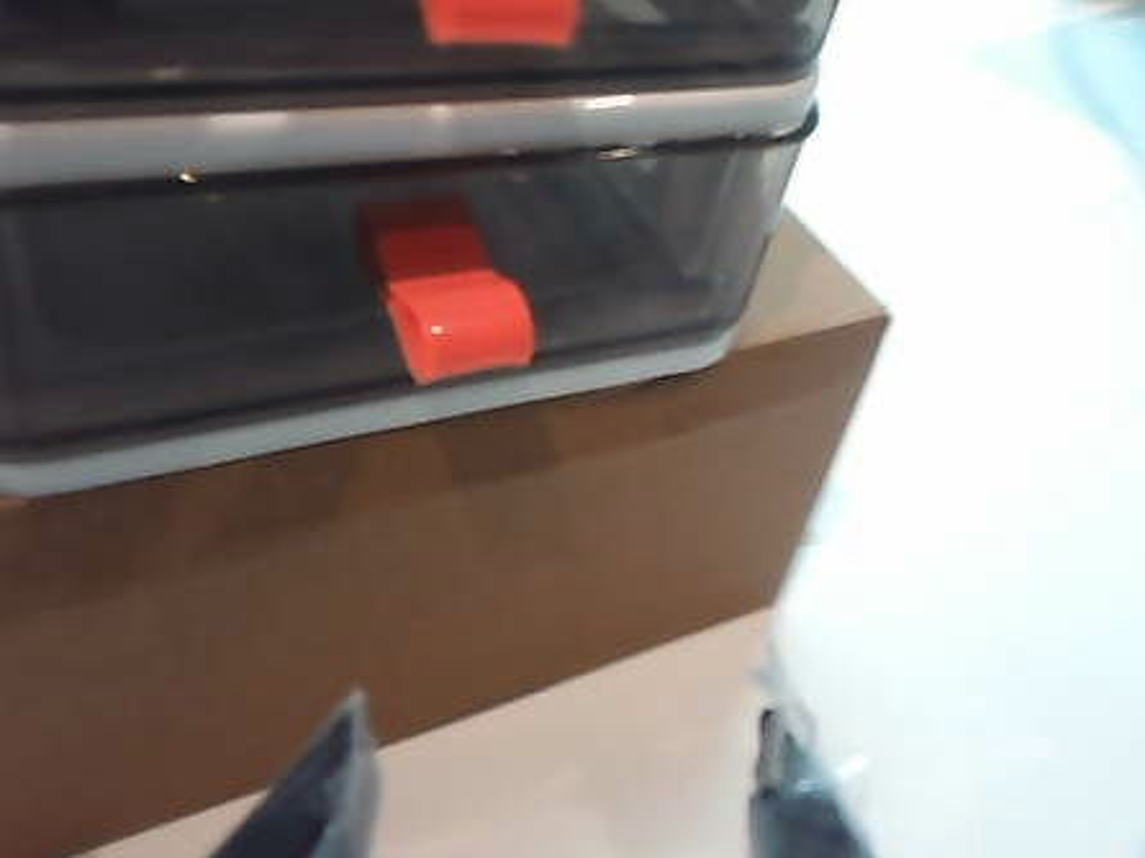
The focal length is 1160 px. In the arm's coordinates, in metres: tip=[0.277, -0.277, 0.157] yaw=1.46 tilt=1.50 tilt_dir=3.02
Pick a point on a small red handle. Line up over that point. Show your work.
Small red handle: at (455, 324)
Spot straight below the gripper: below the image
Offset right in the image: about -0.020 m
Offset up in the image: about 0.067 m
Image right, in the arm's axes = (cos(yaw), sin(yaw)) = (cos(1.46), sin(1.46)) = (0.111, 0.994)
Image up, in the arm's axes = (-sin(yaw), cos(yaw)) = (-0.994, 0.111)
Move = offset right * image right + offset up * image up = -0.020 * (0.111, 0.994) + 0.067 * (-0.994, 0.111) = (-0.069, -0.012) m
New position = tip + move = (0.277, -0.277) + (-0.069, -0.012) = (0.208, -0.289) m
Length of the move = sqrt((-0.069)^2 + (-0.012)^2) = 0.070 m
Lined up already (within 0.02 m)? 0.070 >= 0.02, so no
